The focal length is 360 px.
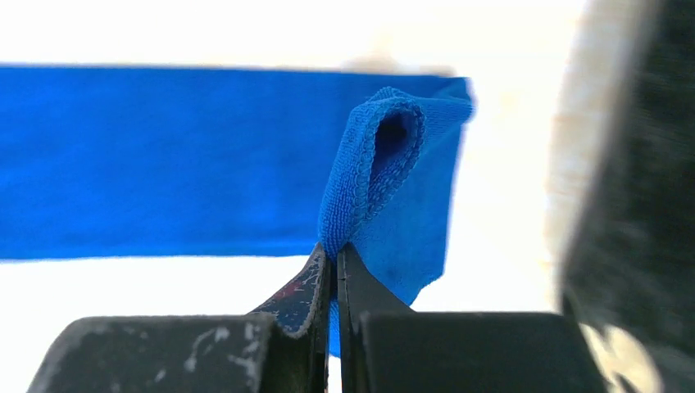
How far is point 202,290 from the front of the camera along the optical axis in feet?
1.04

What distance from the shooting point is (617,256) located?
0.905 feet

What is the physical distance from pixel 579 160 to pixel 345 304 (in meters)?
0.32

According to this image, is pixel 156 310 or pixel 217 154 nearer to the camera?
pixel 217 154

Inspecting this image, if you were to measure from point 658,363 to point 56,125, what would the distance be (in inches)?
18.23

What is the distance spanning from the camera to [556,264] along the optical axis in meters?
0.35

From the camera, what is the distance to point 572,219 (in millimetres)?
331

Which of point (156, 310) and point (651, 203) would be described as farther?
point (156, 310)

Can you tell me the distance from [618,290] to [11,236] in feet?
1.58

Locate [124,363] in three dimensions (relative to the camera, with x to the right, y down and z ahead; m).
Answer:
(-0.019, 0.014, 0.030)

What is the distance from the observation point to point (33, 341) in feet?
1.04

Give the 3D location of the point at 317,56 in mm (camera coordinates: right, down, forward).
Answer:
(-23, -106, 263)

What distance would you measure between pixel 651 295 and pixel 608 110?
154 mm

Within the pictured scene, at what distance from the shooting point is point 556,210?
32.7 centimetres

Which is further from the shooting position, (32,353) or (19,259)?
(32,353)

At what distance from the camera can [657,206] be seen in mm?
244

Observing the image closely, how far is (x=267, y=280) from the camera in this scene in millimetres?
320
